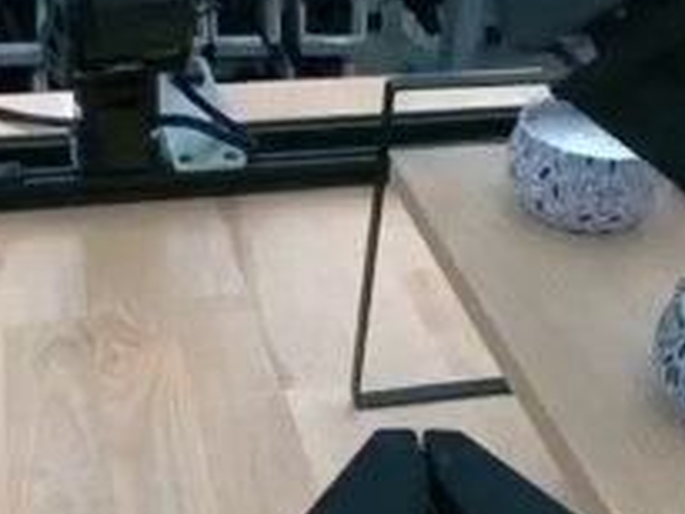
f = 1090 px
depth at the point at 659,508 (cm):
30.4
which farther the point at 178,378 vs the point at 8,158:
point at 8,158
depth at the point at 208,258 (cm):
67.7
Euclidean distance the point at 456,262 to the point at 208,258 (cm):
29.5
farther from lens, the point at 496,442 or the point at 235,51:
point at 235,51
